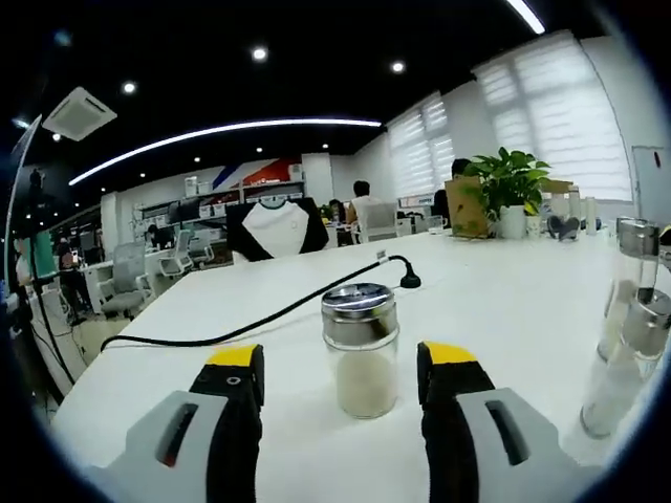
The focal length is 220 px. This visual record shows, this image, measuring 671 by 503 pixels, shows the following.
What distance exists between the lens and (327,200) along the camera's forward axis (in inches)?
197.94

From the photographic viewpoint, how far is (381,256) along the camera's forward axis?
33.6 cm

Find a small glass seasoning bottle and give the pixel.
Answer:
(360,351)

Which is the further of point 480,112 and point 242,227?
point 480,112

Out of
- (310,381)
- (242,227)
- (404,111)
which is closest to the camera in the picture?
(310,381)

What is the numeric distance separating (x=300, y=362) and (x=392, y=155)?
4.313 meters

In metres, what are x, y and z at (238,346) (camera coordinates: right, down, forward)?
(-0.124, 0.116, 0.222)

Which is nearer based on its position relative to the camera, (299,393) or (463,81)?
(299,393)

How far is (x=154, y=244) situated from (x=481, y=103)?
17.444 ft

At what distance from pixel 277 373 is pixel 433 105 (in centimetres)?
363.3

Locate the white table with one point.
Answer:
(503, 304)

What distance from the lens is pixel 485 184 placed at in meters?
0.682

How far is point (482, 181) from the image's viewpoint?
2.254 ft

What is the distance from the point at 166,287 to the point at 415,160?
14.242 feet

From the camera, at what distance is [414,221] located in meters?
3.082

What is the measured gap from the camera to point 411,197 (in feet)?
12.145

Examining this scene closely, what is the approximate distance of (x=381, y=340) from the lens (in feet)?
0.363

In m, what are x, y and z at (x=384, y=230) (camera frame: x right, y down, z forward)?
(0.486, -0.218, 2.568)

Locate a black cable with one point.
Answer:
[262, 320]

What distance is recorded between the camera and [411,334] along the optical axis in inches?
8.68
